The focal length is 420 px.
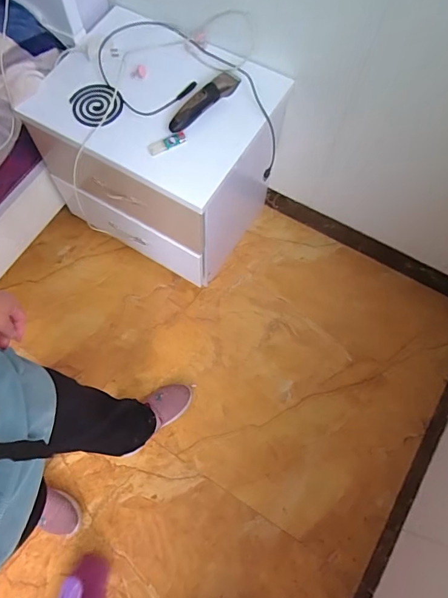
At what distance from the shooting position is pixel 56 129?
868 mm

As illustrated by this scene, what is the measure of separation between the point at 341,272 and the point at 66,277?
0.813 m

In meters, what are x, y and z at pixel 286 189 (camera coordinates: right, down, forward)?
(0.170, -0.305, 1.200)

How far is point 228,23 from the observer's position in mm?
840

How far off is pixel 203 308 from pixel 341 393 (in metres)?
0.437

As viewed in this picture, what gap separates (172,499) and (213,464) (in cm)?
12.9

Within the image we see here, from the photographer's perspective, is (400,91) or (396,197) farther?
(396,197)

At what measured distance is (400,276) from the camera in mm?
1215

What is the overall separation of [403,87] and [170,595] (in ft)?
3.845

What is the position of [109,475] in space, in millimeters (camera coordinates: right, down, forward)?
(-293, 449, 1047)

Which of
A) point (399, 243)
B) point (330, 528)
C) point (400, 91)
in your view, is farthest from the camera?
point (399, 243)

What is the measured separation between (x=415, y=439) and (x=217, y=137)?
34.14 inches

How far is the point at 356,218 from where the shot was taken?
1156 mm

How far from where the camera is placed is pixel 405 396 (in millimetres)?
1133

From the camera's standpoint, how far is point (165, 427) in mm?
1088

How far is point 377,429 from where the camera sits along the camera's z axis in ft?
3.633

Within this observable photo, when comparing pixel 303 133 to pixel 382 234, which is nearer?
pixel 303 133

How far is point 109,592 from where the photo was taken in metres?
0.949

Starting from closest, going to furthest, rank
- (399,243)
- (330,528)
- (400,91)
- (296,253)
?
(400,91) → (330,528) → (399,243) → (296,253)

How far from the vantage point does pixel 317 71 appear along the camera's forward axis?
0.831 meters

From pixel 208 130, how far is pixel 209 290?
49.6 centimetres

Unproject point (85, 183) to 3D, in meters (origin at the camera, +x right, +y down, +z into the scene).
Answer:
(-0.336, -0.279, 0.998)

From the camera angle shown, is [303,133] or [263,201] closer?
[303,133]
